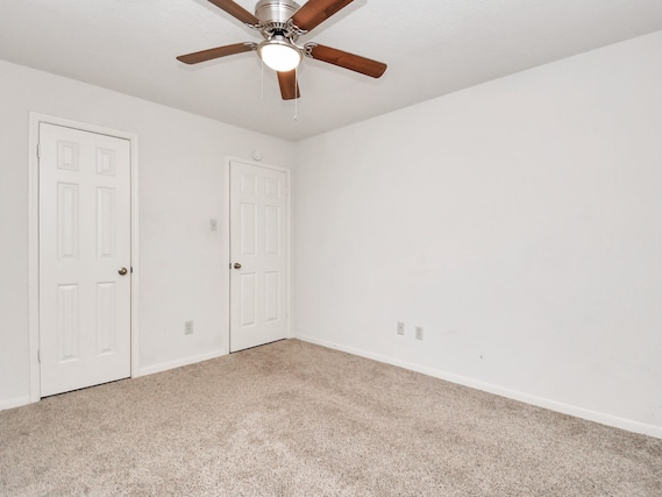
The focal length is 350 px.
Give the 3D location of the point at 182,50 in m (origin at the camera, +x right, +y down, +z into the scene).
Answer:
(-0.98, -1.30, 2.34)

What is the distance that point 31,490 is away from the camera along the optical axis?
5.60 feet

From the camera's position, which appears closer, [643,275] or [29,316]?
[643,275]

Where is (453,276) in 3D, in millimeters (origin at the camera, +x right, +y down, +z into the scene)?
(1046, 238, 2970)

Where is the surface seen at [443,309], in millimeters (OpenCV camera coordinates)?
(985, 526, 3030)

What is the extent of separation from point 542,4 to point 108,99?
126 inches

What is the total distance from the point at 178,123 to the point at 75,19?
1.34 meters

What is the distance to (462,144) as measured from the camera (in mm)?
2906

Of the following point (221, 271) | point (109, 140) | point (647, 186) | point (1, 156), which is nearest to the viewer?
point (647, 186)

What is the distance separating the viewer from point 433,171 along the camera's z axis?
10.2 ft

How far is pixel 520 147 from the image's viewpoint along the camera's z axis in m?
2.59

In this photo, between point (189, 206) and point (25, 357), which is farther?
point (189, 206)

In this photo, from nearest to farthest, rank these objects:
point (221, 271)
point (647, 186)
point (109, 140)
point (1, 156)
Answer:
point (647, 186), point (1, 156), point (109, 140), point (221, 271)

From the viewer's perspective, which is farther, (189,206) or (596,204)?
(189,206)

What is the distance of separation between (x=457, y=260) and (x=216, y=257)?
7.79 ft

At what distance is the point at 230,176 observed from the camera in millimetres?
3775

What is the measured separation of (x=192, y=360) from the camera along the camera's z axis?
3486mm

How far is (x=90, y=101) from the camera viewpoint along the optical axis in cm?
289

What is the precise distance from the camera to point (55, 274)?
8.98 ft

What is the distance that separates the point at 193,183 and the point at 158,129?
0.55m

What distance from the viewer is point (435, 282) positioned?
10.1ft

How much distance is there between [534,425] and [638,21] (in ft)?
8.19

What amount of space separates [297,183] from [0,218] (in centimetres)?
271
